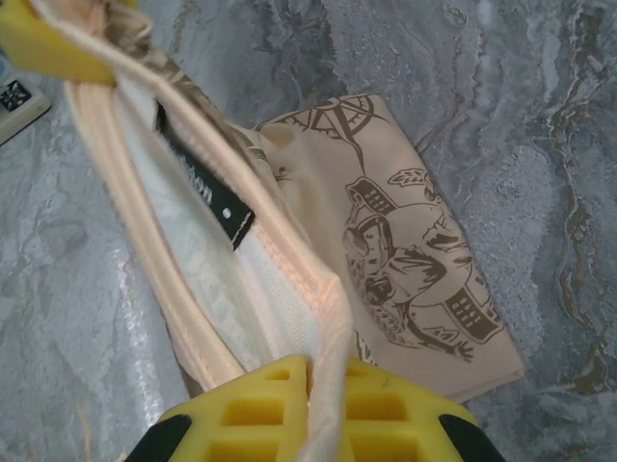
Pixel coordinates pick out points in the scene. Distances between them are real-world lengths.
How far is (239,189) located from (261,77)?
0.230m

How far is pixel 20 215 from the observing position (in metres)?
0.270

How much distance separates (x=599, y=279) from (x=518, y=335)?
0.066 metres

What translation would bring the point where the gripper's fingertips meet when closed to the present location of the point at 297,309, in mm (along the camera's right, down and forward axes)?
(-4, -15, 5)

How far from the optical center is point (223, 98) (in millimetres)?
299

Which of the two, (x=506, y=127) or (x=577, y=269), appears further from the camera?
(x=506, y=127)

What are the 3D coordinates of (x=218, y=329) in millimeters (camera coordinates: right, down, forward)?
(-30, 32, 122)

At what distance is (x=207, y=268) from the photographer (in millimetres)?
121

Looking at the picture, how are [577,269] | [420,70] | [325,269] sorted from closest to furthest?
[325,269], [577,269], [420,70]

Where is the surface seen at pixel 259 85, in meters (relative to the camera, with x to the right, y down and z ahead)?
(-0.040, -0.118, 0.302)

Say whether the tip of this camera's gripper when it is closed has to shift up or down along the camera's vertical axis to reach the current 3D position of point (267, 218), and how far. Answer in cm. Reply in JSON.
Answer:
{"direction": "up", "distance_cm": 3.9}

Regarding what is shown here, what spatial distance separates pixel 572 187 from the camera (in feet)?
0.846

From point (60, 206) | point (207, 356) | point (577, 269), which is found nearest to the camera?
point (207, 356)

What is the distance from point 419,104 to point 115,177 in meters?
0.231

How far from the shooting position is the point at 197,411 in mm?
65

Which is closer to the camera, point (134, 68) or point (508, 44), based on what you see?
point (134, 68)

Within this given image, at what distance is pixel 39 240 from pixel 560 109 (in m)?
0.393

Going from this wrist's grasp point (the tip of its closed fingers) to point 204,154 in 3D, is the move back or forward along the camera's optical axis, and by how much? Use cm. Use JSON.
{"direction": "forward", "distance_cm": 1.9}

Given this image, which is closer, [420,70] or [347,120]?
[347,120]

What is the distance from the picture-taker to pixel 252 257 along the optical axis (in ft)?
0.350

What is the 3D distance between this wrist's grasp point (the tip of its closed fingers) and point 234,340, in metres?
0.035

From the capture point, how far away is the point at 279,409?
2.78 inches

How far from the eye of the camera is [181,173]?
122 millimetres

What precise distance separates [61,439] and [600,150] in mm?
398

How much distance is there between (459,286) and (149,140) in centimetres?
18.8

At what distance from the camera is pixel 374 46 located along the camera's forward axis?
1.017ft

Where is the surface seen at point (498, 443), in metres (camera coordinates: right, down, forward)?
(0.104, 0.117, 0.205)
